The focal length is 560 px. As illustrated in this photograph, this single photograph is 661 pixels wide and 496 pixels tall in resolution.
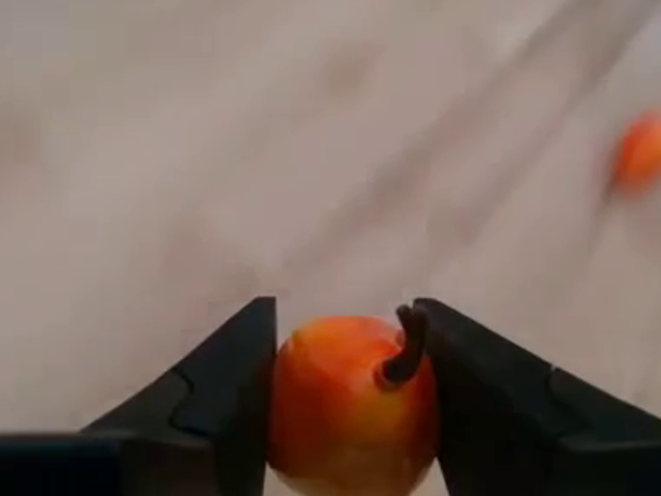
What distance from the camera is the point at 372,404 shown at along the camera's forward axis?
0.279 ft

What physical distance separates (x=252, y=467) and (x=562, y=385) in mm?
43

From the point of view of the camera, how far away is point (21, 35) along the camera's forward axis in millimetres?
247

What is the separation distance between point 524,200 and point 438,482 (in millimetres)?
136

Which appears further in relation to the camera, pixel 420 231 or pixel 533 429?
pixel 420 231

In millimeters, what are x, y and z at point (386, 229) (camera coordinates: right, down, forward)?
(24, -8, 249)

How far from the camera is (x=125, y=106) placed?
0.244 metres

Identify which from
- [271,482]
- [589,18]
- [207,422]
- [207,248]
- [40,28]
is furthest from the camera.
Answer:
[589,18]

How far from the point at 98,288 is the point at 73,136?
0.071 m

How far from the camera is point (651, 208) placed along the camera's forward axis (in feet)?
0.948

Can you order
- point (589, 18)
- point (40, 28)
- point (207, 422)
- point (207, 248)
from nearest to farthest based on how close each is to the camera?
point (207, 422)
point (207, 248)
point (40, 28)
point (589, 18)

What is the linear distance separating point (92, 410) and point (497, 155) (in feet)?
0.699

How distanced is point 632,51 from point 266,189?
24.3cm

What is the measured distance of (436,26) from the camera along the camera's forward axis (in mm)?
308

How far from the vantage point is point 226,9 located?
0.919 ft

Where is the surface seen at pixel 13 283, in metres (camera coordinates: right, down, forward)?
(-0.119, 0.013, 0.204)

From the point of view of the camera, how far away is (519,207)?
0.888 feet

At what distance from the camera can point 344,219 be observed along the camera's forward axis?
0.809ft

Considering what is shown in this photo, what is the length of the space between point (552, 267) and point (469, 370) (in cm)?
19.8

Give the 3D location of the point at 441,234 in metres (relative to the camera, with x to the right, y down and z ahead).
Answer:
(0.049, -0.006, 0.255)

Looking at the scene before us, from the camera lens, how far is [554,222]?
0.272 m

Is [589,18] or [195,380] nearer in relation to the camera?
[195,380]
